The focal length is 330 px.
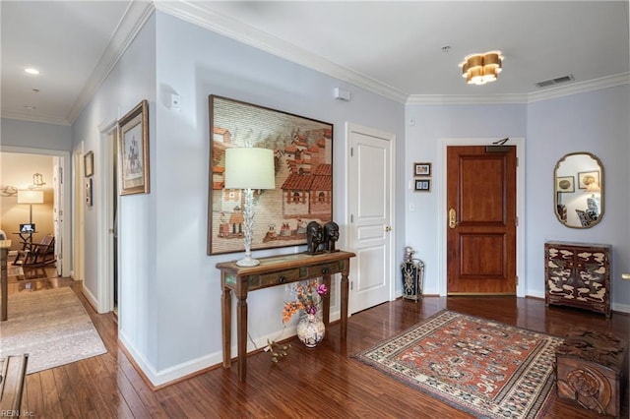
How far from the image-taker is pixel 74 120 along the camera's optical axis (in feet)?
16.5

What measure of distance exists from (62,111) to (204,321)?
4.33 m

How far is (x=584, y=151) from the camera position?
3977mm

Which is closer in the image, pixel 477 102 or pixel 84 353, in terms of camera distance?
pixel 84 353

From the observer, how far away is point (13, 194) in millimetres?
7949

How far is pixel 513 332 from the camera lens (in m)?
3.09

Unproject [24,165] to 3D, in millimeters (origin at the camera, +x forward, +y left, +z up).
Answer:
(7992, 7049, 1062)

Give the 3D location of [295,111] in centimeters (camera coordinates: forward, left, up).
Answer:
(304, 18, 90)

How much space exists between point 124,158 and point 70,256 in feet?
12.5

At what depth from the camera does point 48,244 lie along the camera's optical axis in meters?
6.80

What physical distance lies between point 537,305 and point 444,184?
1.83 metres

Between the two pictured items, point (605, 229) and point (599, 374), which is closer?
point (599, 374)

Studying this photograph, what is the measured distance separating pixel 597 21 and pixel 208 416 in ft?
13.0

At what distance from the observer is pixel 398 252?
4309mm

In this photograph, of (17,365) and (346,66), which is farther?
(346,66)

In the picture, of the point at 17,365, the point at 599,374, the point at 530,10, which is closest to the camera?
the point at 17,365

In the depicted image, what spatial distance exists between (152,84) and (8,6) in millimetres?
1175

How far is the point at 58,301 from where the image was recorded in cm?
414

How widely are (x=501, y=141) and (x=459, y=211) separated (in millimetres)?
1084

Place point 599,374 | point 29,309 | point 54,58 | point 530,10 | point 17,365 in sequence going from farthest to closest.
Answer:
point 29,309
point 54,58
point 530,10
point 599,374
point 17,365

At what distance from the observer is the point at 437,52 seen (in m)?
3.10

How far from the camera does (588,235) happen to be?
3957mm

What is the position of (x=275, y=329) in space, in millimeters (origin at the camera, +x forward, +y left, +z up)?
(2875, 348, -1051)
